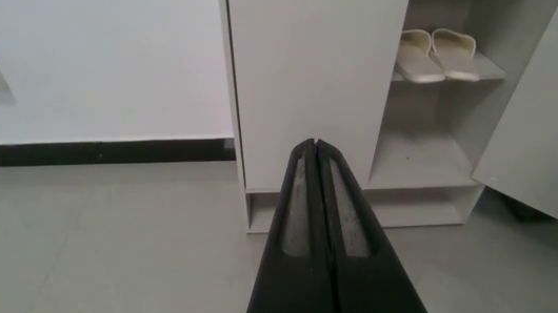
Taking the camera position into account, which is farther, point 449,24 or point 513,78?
point 449,24

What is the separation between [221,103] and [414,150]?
496mm

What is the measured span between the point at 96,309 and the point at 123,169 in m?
0.399

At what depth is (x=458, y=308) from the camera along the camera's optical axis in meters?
0.709

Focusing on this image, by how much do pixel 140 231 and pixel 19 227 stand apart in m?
0.300

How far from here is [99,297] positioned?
725 millimetres

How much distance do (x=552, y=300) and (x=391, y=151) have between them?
0.466 m

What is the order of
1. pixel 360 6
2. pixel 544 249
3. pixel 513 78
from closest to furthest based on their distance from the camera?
pixel 360 6
pixel 513 78
pixel 544 249

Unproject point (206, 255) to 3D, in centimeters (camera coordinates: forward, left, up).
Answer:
(79.0, 16.5, -22.8)

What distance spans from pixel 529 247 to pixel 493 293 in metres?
0.180

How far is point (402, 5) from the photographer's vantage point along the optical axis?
49.8cm

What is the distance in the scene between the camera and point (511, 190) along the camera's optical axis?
0.703 meters

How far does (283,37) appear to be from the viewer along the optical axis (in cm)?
51.3

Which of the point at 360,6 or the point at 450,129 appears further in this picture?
the point at 450,129

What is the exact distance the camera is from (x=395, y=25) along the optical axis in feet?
1.691

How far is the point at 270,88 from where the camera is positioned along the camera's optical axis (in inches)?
22.23

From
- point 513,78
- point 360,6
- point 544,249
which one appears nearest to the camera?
point 360,6

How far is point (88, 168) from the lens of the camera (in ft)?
3.259

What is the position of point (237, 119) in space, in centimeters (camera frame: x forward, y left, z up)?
(58.7, 7.0, 6.2)

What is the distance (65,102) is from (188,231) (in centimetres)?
45.5

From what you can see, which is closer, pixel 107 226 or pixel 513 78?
pixel 513 78

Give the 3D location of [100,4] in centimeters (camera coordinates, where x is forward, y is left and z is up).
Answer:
(75.0, 37.8, 32.2)

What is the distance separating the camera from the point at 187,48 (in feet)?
2.670
